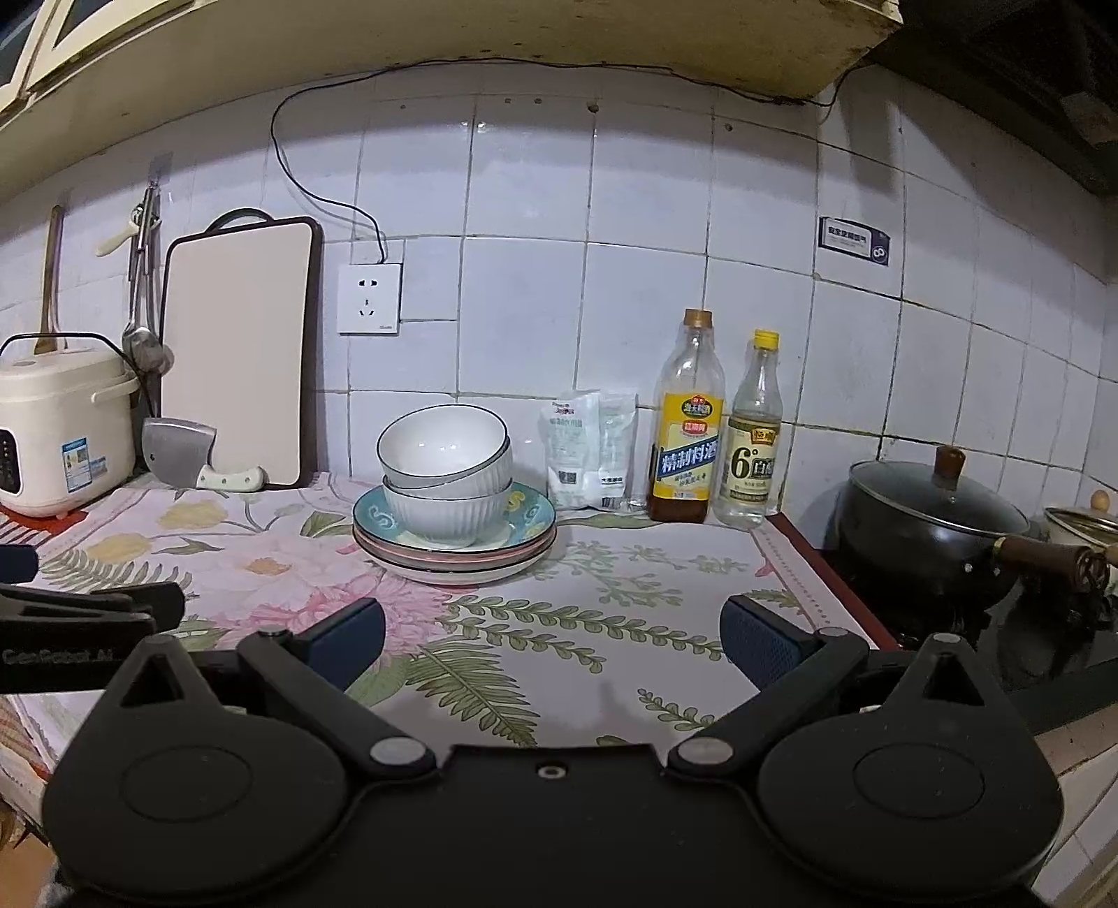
Placing ten identical items end to end, which would make the longer row: ten of the wall socket or the cutting board at (238, 288)?

the cutting board

To centre the wall socket in the frame, would a left or right pan of the camera help?

left

Would a gripper starting at the left edge of the image have more or less risk of hitting the wall socket than one at the right edge?

more

If this photo were rotated 360 degrees, which side would the cutting board at (238, 288) be on, right or left?

left

If the black pot at (922, 524) were slid straight up to the top edge of the photo, would it still be in the right half?

yes

Compared with the left side of the image, does the right side show less or more of the cutting board at (238, 288)?

less

